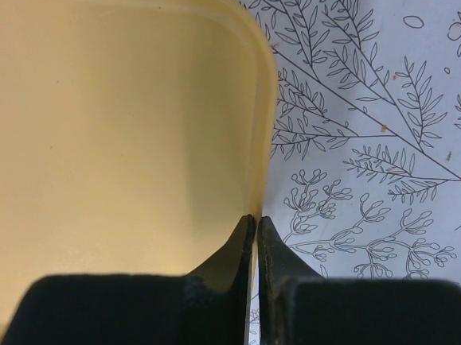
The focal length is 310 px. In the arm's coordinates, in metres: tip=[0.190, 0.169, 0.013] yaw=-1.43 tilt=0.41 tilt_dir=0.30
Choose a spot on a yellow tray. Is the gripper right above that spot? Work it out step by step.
Yellow tray: at (138, 94)
Spot straight below the gripper: (257, 213)
Error right in the picture ≈ -0.049 m
Error up in the picture ≈ 0.058 m
Picture right, in the arm's axes = (cos(yaw), sin(yaw)) = (cos(-1.43), sin(-1.43)) = (0.140, -0.990)
Picture up, in the arm's axes = (-sin(yaw), cos(yaw)) = (0.990, 0.140)
Move = error right · picture right + error up · picture up = -0.049 · (0.140, -0.990) + 0.058 · (0.990, 0.140) = (0.051, 0.057) m
Goal = tip + move = (0.190, 0.169) + (0.051, 0.057) = (0.241, 0.226) m
Length of the move = √(0.051² + 0.057²) = 0.076 m
Lined up (within 0.02 m)? 0.076 ≥ 0.02, so no
